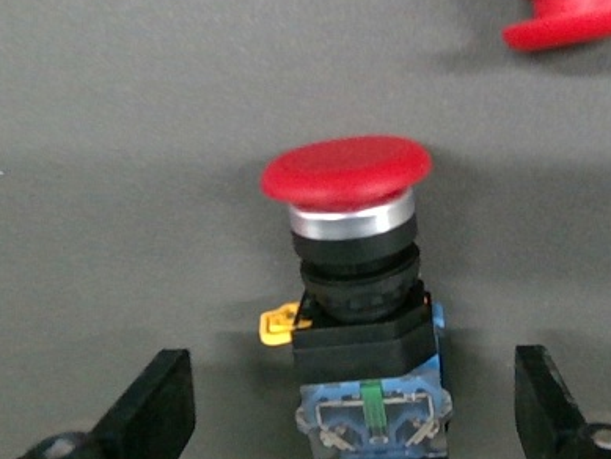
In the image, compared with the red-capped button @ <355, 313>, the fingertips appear lower.
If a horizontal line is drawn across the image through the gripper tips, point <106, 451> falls below it.
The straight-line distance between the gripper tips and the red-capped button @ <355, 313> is 3.5 cm.
